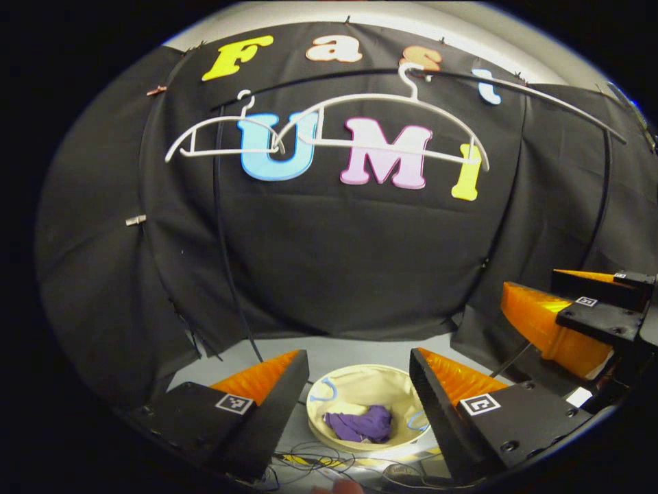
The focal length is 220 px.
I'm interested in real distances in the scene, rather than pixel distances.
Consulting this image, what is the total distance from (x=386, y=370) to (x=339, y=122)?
99.5cm

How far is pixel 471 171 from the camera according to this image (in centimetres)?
72.5

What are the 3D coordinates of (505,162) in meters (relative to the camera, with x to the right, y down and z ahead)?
(0.777, -0.452, 0.682)

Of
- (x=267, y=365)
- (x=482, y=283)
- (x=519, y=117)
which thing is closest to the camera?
(x=267, y=365)

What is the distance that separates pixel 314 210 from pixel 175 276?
79.1 centimetres

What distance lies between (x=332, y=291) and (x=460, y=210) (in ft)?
2.267

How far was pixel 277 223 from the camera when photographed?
32.23 inches

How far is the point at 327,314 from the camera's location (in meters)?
1.014

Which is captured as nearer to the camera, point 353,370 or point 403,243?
point 353,370

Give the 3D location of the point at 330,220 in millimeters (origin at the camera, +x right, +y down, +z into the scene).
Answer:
(3, -112, 814)

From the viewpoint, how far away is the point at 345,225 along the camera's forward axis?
82.4cm

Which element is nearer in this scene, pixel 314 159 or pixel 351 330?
pixel 314 159

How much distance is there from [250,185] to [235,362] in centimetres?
103.5

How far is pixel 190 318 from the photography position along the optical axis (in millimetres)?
960

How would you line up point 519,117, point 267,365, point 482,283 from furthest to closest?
point 482,283 > point 519,117 > point 267,365

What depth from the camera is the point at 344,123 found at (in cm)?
66.2

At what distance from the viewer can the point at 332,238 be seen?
0.846 metres

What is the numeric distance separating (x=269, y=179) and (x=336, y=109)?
372 mm

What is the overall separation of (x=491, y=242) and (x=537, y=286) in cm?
39.1

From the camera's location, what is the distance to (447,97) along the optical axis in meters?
0.595

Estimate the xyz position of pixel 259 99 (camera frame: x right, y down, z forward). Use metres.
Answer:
(-0.281, -0.604, 0.604)

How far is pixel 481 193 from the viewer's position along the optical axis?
2.507 feet

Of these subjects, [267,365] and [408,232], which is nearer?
[267,365]
